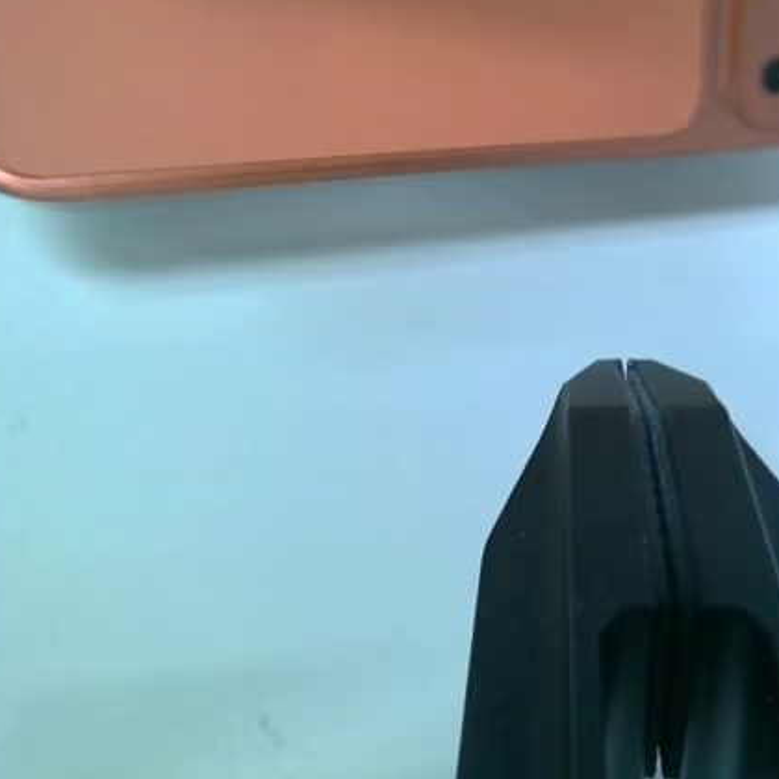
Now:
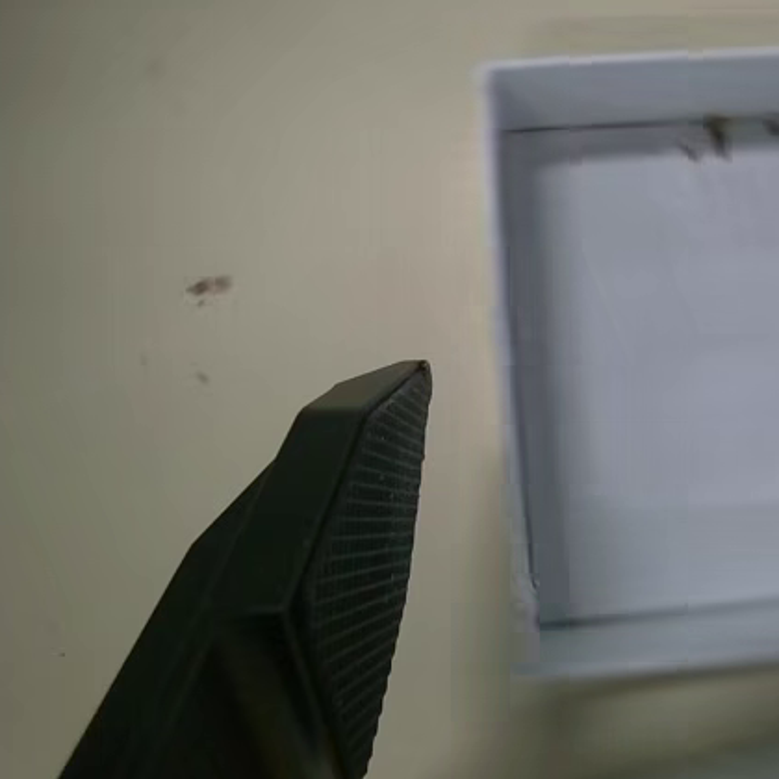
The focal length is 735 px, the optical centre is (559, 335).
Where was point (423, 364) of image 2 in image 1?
on the gripper
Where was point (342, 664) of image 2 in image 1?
on the gripper
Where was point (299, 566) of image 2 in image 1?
on the gripper
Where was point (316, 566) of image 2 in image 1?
on the gripper
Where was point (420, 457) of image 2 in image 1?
on the gripper
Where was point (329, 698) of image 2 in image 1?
on the gripper
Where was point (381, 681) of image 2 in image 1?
on the gripper
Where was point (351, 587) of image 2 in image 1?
on the gripper
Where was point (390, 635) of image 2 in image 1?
on the gripper
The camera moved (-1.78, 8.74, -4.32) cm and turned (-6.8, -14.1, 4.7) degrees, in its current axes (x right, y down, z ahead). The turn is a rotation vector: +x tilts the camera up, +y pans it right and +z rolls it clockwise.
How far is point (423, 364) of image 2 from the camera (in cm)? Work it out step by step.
Match in image 1: it moves with the camera, so can't triangulate
Depth ~ 10.0 cm
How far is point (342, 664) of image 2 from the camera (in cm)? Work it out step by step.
Match in image 1: it moves with the camera, so can't triangulate
Depth ~ 6.6 cm
